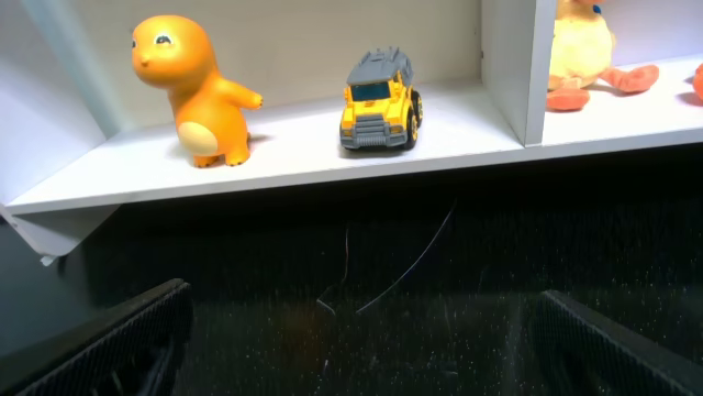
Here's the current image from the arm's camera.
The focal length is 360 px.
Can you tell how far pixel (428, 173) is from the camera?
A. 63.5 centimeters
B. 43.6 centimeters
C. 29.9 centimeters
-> B.
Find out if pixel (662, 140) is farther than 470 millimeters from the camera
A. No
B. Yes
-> A.
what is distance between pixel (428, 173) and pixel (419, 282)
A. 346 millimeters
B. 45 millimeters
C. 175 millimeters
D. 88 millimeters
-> C.
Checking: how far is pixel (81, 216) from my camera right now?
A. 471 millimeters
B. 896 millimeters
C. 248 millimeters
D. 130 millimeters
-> A.
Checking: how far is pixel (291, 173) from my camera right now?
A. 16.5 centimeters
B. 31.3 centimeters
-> B.
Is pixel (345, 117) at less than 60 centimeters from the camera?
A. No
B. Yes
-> B.
